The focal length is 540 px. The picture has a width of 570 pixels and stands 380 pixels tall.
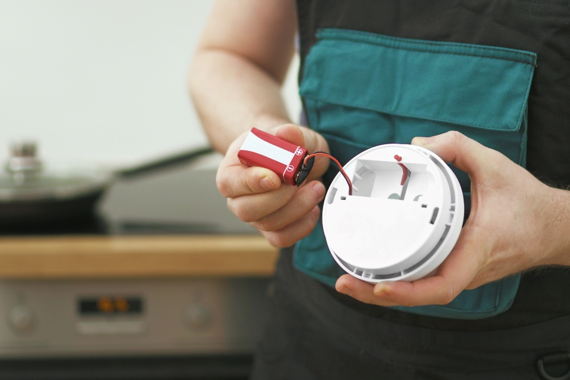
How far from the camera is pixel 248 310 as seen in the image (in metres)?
1.01

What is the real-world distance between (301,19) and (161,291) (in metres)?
0.57

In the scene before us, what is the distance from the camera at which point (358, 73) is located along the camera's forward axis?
560mm

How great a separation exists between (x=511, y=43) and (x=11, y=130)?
1.37 m

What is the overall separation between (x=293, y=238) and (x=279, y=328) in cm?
27

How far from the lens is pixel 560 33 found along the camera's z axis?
0.48m

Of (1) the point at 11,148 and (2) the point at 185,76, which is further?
(2) the point at 185,76

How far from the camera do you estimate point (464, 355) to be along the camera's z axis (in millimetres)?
568

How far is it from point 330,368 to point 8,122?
121 centimetres

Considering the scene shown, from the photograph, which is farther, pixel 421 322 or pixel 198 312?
pixel 198 312

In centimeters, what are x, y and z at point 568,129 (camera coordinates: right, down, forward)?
(26, -6, 50)

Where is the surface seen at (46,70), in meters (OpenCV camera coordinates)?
(-0.64, -0.32, 1.45)

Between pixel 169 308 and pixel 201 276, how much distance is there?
8 centimetres

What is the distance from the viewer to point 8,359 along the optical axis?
100 cm

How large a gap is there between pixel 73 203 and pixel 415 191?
785 millimetres

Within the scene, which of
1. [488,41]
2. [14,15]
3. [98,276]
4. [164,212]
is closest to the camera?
[488,41]

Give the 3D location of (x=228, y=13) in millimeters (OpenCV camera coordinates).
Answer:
(-81, -250, 763)

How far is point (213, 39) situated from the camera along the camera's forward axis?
0.79 meters

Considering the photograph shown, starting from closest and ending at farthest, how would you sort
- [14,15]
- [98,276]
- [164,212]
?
[98,276], [164,212], [14,15]

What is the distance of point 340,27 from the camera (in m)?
0.58

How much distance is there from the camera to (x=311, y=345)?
27.3 inches

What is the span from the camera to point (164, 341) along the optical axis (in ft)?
3.27

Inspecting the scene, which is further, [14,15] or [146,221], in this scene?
[14,15]
